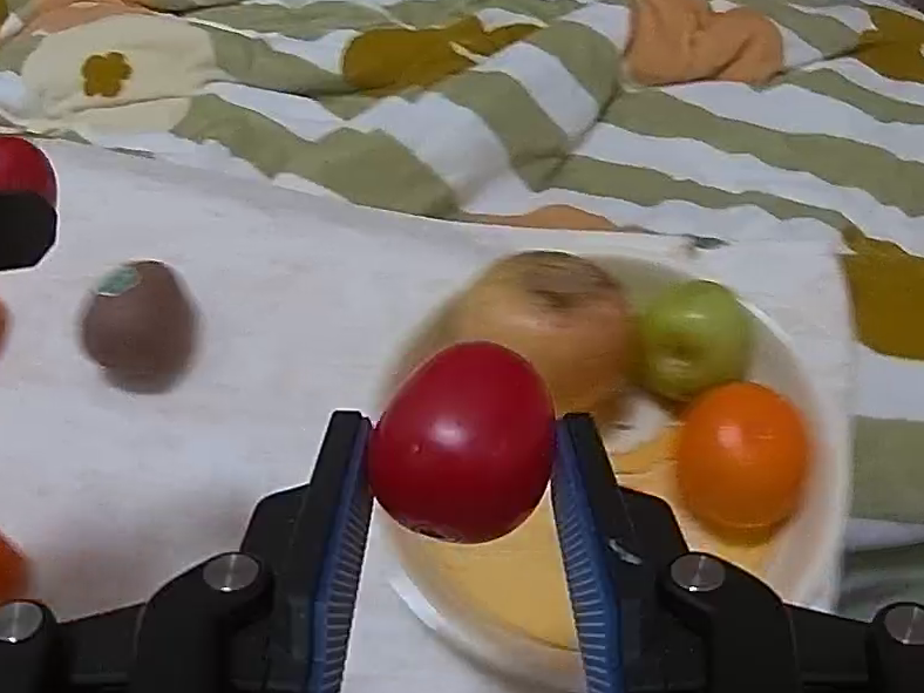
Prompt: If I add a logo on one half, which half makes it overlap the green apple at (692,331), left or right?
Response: right

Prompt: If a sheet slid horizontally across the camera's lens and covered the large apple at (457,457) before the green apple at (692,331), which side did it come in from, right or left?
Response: left

